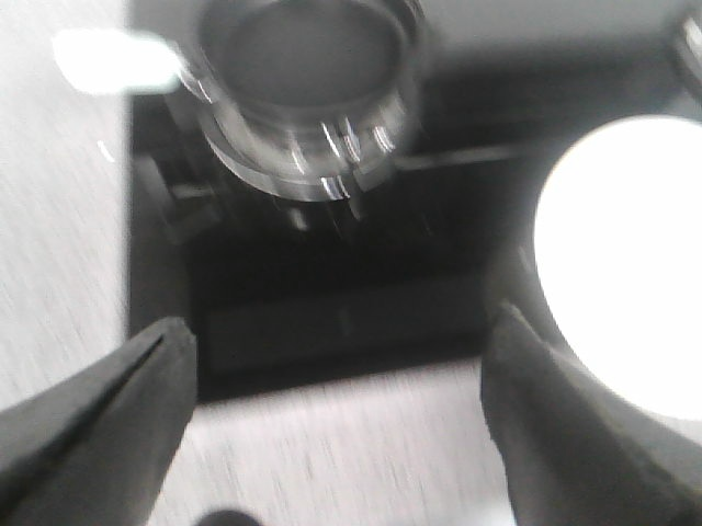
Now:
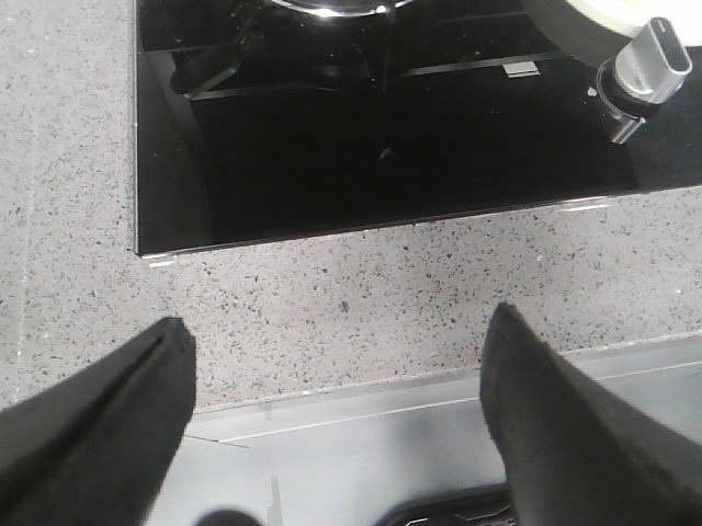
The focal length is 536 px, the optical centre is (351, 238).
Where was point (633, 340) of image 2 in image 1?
hidden
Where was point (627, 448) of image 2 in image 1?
on the gripper
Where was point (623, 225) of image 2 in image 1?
hidden
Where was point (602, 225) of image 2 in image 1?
hidden
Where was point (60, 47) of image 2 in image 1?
[59, 220]
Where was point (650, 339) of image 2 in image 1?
hidden
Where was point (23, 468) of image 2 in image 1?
on the gripper
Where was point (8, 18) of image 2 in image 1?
[10, 190]
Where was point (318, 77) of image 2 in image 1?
[291, 248]
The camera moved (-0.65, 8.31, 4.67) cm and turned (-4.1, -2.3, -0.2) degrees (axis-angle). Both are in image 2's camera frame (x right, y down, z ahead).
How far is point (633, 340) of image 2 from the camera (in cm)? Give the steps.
Same point in image 1: hidden, so can't triangulate
Depth ~ 28.9 cm
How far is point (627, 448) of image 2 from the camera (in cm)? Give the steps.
Same point in image 1: it moves with the camera, so can't triangulate
Depth ~ 7.0 cm
